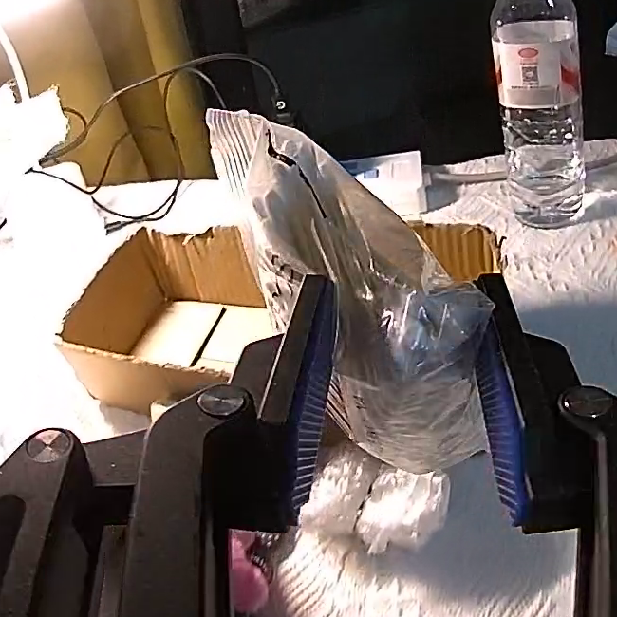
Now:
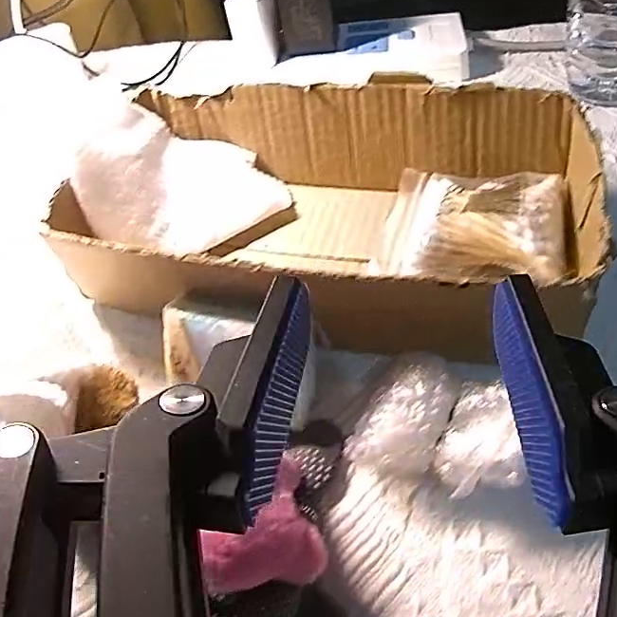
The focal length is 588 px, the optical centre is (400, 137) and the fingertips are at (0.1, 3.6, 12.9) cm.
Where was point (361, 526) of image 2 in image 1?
[302, 577]
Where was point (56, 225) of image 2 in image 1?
[68, 337]
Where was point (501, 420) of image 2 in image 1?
[406, 491]
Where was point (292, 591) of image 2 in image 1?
out of view
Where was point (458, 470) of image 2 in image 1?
[372, 531]
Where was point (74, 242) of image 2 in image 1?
[82, 352]
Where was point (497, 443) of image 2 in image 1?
[403, 509]
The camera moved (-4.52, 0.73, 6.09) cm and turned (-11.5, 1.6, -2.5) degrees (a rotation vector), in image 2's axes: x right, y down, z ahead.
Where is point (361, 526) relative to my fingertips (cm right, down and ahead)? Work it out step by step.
Match in image 1: (302, 577)
Lens distortion: too large to triangulate
Estimated depth ≈ 18.9 cm
Right of the camera ≈ -1.5 cm
Down from the camera ≈ 14.9 cm
Offset = (right, down, depth) - fingertips = (-1.5, 14.9, 18.9) - (0.1, 3.6, 12.9) = (-1.6, 11.3, 6.0) cm
Between the fingers? no
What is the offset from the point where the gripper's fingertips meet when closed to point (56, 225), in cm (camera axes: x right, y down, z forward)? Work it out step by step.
Match in image 1: (68, 337)
Lens distortion: too large to triangulate
Estimated depth ≈ 25.9 cm
Right of the camera ≈ -17.5 cm
Down from the camera ≈ 4.5 cm
Offset = (right, down, depth) - fingertips = (-17.5, 4.5, 25.9) - (0.1, 3.6, 12.9) = (-17.6, 0.9, 13.0) cm
Between the fingers? no
